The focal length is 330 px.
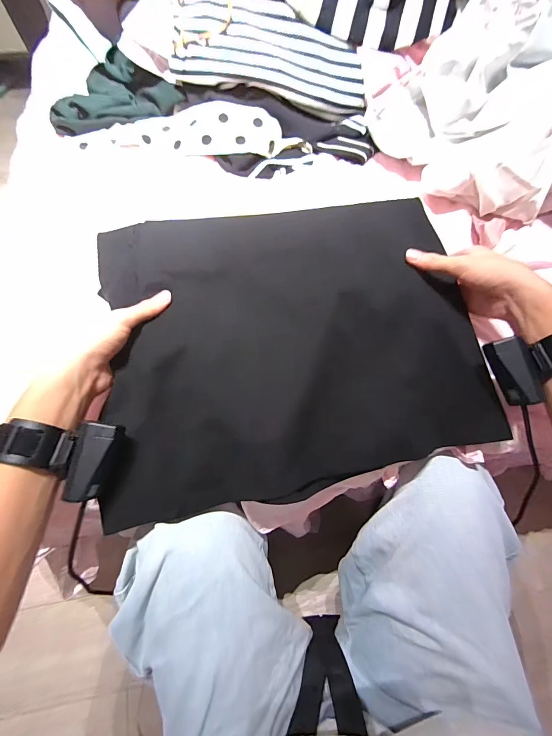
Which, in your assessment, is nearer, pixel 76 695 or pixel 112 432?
pixel 112 432

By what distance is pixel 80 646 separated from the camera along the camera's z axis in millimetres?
692

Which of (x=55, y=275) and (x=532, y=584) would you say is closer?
(x=55, y=275)

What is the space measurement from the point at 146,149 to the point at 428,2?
0.523 m

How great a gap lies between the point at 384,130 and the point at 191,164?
340 mm

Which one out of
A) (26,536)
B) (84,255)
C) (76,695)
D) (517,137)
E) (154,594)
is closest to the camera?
(26,536)

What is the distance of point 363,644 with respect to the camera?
436 mm

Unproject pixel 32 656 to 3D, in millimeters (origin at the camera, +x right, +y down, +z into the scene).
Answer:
(-463, 552, 655)

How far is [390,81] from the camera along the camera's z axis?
539mm

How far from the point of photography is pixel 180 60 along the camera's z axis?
533 mm

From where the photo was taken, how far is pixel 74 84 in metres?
0.653

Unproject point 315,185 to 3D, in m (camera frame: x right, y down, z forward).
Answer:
(0.069, -0.315, 0.551)

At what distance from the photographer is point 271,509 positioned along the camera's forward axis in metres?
0.395

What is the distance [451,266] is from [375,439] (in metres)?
0.215

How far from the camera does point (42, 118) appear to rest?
0.600m

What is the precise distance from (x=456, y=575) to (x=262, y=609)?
20.9 centimetres

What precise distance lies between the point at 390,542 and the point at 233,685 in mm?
214

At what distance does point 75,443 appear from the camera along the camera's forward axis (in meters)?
0.301

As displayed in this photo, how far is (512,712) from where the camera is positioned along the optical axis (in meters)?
0.324

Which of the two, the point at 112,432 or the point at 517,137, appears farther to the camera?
the point at 517,137

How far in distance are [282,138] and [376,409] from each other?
492 mm

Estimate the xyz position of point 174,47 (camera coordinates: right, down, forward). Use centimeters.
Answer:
(-16.7, -53.1, 53.1)

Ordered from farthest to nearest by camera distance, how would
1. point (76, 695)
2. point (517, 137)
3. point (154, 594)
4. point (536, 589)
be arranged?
point (536, 589)
point (76, 695)
point (517, 137)
point (154, 594)
